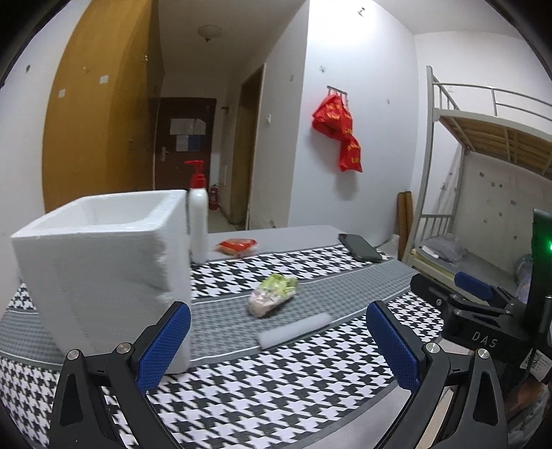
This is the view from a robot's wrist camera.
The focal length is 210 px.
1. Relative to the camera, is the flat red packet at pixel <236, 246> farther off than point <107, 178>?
No
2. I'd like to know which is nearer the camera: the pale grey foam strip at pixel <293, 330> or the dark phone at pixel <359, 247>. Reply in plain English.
Looks like the pale grey foam strip.
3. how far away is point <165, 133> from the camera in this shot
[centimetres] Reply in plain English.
Looks like 297.3 cm.
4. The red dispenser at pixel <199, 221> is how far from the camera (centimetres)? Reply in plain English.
It's 37.2 cm away.
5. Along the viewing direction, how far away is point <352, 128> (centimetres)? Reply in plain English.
Point <352, 128> sits about 135.9 cm away.
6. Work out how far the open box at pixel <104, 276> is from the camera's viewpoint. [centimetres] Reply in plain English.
It's about 11.7 cm away.
